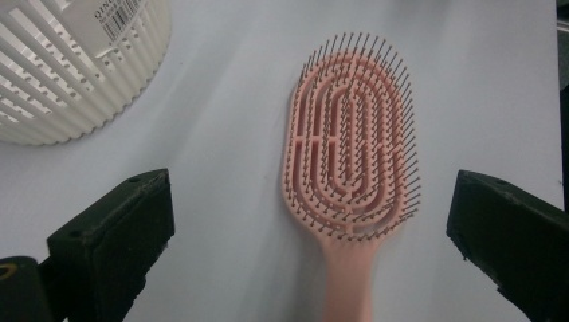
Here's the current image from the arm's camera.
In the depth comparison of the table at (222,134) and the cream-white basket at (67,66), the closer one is the cream-white basket.
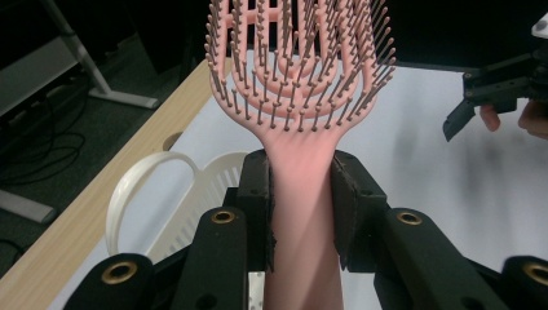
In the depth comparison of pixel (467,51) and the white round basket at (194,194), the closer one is the white round basket at (194,194).
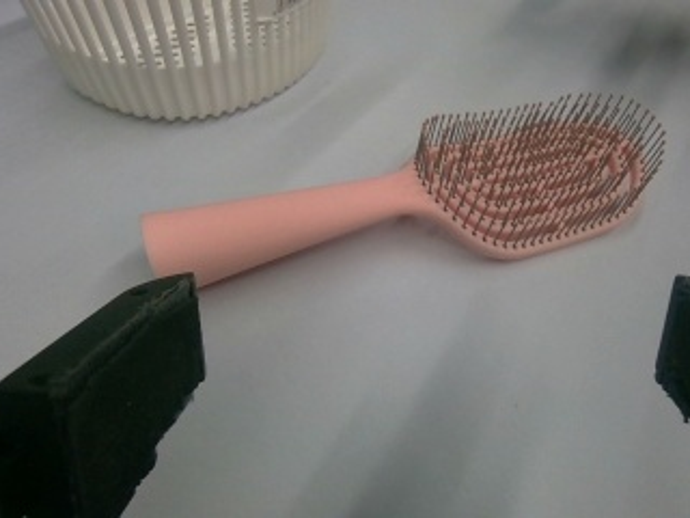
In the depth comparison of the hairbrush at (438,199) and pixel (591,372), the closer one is pixel (591,372).
